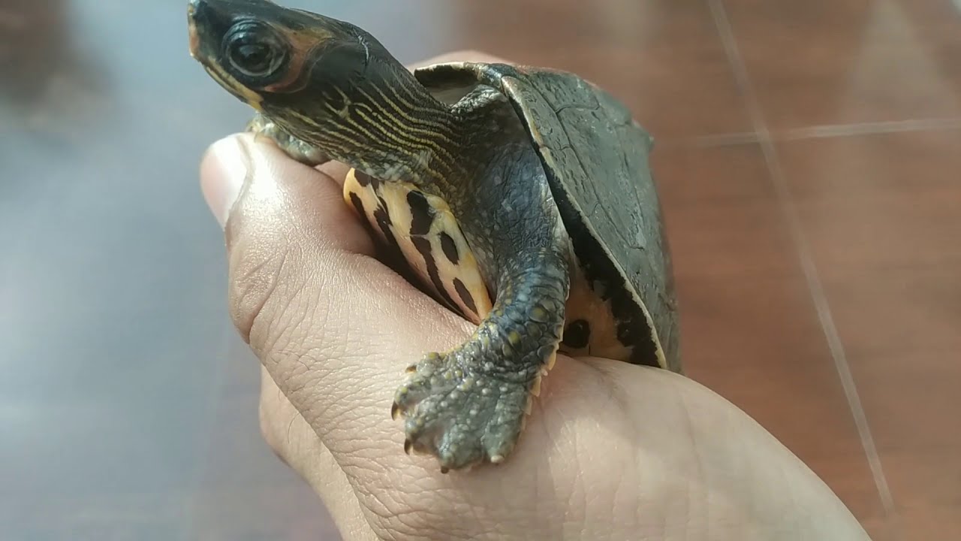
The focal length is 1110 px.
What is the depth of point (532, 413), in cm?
17.9
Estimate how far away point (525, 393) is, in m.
0.178
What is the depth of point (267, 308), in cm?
19.9
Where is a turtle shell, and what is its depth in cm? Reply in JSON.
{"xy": [593, 192], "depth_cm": 19.3}
